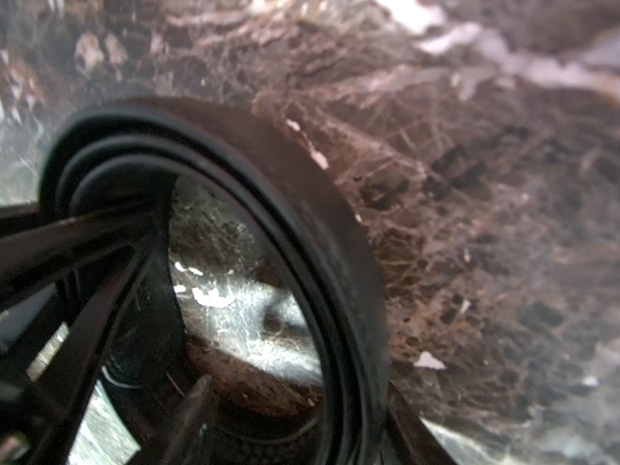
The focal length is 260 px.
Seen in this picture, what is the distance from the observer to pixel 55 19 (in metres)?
0.099

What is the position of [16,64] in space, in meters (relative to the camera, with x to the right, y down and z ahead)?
(-0.138, -0.074, 0.112)

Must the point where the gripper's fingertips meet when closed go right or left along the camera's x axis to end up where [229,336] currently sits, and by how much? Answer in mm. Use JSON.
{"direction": "left", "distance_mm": 29}

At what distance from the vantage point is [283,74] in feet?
0.257

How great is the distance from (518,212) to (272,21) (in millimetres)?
82

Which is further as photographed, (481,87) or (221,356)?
(221,356)

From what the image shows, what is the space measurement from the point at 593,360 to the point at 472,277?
3.4 centimetres

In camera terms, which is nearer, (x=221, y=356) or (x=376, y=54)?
(x=376, y=54)

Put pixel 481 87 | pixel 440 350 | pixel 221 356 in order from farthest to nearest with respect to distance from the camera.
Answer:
pixel 221 356 > pixel 440 350 > pixel 481 87

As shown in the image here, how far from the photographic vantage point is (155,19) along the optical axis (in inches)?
3.38

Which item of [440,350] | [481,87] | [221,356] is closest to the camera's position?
[481,87]

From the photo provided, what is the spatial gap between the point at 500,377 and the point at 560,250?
3.9 cm

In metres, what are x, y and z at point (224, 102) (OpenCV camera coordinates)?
(-0.029, -0.040, 0.086)

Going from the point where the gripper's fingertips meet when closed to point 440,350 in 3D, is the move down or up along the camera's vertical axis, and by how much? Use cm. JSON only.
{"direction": "up", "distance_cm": 1.7}

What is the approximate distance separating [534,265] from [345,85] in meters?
0.067

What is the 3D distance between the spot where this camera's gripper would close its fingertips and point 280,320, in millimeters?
22

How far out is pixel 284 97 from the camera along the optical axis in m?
0.080

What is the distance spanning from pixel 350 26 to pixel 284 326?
0.094m

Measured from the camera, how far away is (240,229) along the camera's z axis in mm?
97

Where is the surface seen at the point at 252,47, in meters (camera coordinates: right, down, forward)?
(-0.018, -0.052, 0.079)

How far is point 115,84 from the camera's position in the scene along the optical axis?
0.322 feet

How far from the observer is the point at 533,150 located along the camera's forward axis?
0.217 ft

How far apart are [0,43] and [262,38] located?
0.138m

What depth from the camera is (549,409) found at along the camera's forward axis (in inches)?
3.18

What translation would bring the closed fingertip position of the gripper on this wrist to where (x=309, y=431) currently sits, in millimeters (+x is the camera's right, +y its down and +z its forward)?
(7, 24, 12)

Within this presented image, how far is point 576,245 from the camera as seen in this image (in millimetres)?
69

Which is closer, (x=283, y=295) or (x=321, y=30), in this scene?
(x=321, y=30)
